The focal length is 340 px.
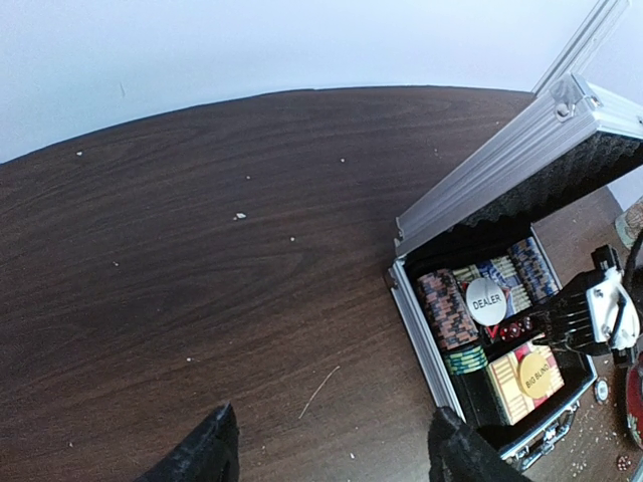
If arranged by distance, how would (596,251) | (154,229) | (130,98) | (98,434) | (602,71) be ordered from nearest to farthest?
(98,434), (596,251), (154,229), (130,98), (602,71)

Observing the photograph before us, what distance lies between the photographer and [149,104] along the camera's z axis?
345mm

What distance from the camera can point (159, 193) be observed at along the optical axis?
305 millimetres

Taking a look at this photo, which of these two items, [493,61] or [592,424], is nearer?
[592,424]

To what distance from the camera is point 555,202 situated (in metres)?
0.305

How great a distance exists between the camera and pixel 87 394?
207 millimetres

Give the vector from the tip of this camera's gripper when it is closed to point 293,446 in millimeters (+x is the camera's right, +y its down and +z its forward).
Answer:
(-30, 100, 141)

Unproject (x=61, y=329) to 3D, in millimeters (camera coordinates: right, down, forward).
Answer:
(-231, 68, 222)

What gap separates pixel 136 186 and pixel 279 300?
18.9cm

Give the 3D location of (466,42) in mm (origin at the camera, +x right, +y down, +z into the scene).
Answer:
(231, -354, 469)

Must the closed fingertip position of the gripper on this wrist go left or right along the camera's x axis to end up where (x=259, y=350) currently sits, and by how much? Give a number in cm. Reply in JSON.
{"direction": "left", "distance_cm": 5.9}

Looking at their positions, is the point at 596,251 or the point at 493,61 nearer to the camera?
the point at 596,251

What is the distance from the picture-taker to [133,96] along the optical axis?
324 mm

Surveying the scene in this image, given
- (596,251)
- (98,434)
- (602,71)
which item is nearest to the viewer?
(98,434)

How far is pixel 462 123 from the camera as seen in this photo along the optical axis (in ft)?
1.601

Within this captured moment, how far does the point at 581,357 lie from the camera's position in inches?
12.07

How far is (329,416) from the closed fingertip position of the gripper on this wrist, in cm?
17.7

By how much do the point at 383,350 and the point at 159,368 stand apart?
191mm

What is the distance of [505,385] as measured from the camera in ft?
0.890

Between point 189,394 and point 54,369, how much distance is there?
0.124m

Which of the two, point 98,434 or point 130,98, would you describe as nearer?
point 98,434

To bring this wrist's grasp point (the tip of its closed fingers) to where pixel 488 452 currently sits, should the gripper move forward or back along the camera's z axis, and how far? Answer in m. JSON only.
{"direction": "back", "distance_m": 0.029}

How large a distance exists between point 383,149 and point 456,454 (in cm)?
38.2

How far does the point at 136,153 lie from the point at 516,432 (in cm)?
47.5

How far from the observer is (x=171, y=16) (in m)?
0.263

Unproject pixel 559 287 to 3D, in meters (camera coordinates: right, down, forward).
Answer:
(0.268, 0.043, 0.335)

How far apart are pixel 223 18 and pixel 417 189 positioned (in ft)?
0.976
